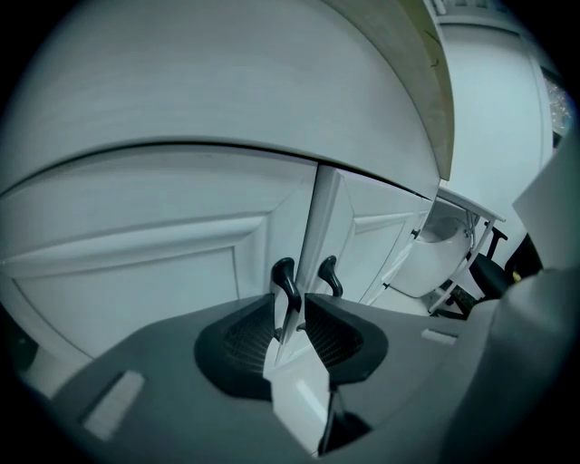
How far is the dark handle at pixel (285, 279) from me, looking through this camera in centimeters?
9.4
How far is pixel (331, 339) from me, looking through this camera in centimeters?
6.8
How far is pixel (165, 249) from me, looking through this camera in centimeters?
5.1
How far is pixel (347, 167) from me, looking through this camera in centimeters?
8.8
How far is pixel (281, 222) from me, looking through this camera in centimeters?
8.3
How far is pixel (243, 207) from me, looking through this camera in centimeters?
6.6
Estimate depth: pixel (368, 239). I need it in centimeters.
13.6
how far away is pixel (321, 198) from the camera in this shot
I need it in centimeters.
8.8
